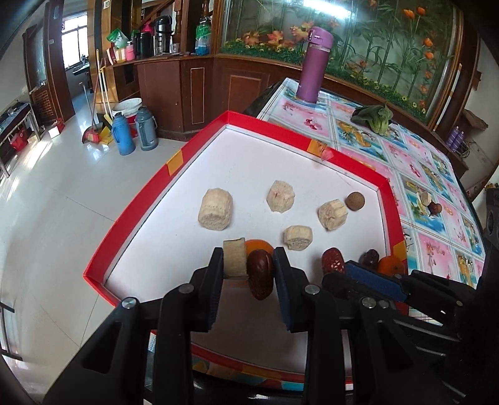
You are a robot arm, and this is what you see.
To tow the small orange @ [390, 264] toward the nearer side edge of the picture, do you pull it left? Answer in JSON.
Answer:
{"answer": "no"}
After a vertical flip (top swapped with bottom), which half of the image would the small orange @ [390, 264] be in, right or left? Answer in JSON.
Answer:
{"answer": "right"}
